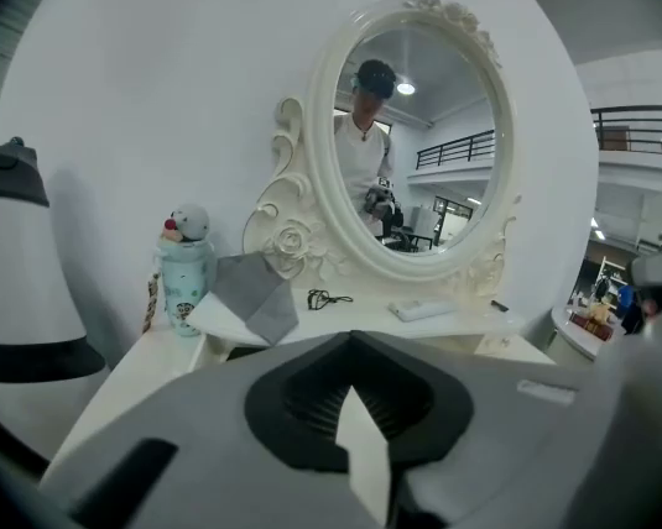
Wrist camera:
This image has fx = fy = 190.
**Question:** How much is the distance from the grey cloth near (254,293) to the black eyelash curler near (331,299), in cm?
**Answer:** 12.7 centimeters

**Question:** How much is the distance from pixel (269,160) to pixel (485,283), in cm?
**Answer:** 59.9 centimeters

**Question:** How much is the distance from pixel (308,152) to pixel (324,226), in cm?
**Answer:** 12.6 centimeters

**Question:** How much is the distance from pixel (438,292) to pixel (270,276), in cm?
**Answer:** 37.8 centimeters

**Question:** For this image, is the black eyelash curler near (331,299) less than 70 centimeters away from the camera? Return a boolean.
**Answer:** true

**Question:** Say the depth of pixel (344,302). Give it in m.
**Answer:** 0.350 meters

